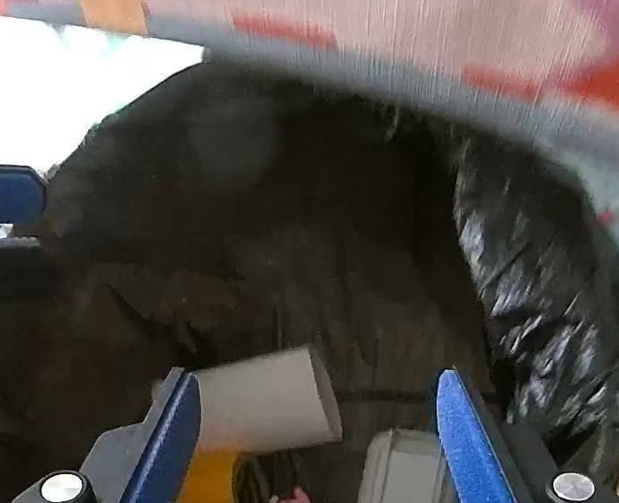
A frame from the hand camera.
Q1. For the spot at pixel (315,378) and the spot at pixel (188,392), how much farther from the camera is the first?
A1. Along the optical axis, the spot at pixel (315,378) is offset behind the spot at pixel (188,392) by 16.7 cm.

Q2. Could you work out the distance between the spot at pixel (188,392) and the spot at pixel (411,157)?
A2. The direct distance between the spot at pixel (188,392) and the spot at pixel (411,157) works out to 11.2 cm.

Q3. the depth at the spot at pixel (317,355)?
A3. The spot at pixel (317,355) is at a depth of 28.7 cm.

